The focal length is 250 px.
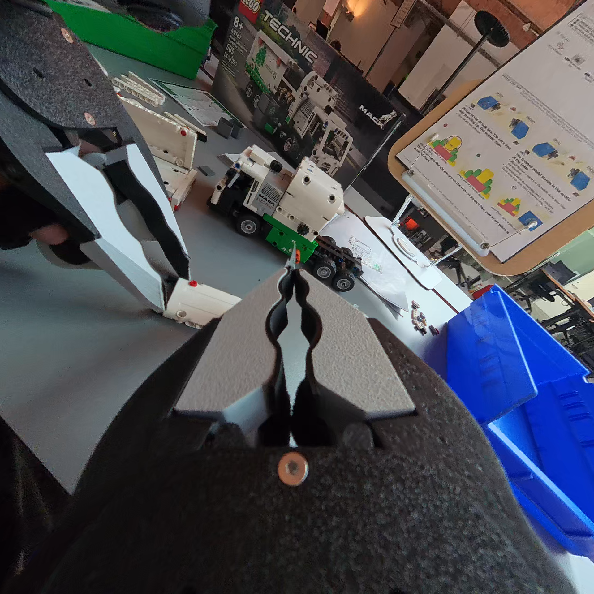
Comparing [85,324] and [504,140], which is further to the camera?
[504,140]

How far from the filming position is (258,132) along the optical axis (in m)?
0.53

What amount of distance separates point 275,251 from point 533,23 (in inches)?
291.79

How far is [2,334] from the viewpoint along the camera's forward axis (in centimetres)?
13.3

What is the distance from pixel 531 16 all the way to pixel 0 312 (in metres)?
7.55

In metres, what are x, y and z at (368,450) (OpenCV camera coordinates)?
(0.015, 0.032, 0.052)

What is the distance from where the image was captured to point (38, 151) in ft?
0.36

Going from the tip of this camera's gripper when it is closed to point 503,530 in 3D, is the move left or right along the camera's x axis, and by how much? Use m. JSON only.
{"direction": "right", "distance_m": 0.038}

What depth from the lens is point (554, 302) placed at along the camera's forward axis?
190.83 inches

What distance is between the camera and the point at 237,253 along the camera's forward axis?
275 mm

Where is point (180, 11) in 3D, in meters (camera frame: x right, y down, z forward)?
(-0.047, -0.116, 0.102)

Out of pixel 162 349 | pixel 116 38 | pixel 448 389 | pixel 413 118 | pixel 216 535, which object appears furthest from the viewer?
pixel 413 118

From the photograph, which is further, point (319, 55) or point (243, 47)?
point (243, 47)

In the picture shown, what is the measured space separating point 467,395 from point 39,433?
0.37m

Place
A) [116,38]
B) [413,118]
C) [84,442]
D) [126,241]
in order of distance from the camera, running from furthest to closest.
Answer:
[413,118] → [116,38] → [126,241] → [84,442]

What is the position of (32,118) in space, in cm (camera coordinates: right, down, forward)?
(-11.7, -7.9, 11.0)

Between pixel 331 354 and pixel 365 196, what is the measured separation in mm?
1549

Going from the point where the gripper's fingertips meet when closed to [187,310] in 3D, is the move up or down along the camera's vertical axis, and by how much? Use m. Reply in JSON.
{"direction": "down", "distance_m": 0.026}

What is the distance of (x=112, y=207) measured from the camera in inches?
5.59

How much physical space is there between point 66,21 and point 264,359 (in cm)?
56.3

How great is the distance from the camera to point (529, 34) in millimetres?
4489

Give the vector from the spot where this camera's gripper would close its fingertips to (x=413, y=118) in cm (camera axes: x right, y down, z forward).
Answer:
(54.0, -80.9, 99.7)

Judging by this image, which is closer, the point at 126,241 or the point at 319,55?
the point at 126,241

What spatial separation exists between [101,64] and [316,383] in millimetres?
543

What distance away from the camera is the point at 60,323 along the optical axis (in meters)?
0.15

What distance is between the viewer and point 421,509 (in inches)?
1.74

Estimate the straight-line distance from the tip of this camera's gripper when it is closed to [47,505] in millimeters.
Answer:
161
